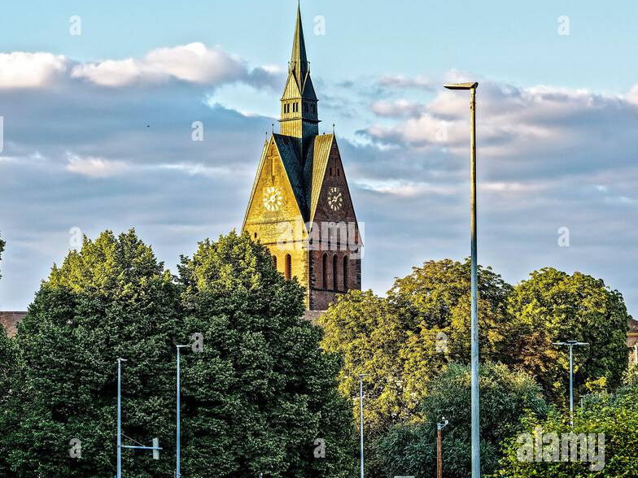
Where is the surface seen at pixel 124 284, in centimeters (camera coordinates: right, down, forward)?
(-892, 208, 6692)

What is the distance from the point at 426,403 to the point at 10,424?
21512mm

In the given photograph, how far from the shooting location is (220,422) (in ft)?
217

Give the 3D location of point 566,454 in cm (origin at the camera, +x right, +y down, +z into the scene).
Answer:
(426, 370, 2494)

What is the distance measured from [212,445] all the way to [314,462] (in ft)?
19.2

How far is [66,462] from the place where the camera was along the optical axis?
63.2 meters

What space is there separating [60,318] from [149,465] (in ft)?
27.4

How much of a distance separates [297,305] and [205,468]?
428 inches

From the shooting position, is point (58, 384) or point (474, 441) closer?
point (474, 441)

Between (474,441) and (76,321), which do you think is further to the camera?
(76,321)

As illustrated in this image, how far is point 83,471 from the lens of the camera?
63.7 m

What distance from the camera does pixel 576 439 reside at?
24870 millimetres

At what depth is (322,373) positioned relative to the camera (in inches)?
2824

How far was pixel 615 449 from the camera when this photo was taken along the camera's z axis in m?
24.6

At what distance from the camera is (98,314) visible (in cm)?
6657

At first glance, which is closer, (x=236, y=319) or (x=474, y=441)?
(x=474, y=441)

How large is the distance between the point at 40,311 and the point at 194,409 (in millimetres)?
11340

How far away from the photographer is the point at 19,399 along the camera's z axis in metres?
70.6

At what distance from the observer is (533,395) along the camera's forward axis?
73.4 meters

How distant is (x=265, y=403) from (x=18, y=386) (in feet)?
39.4

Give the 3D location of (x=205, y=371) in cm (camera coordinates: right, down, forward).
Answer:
(-517, 602, 6625)
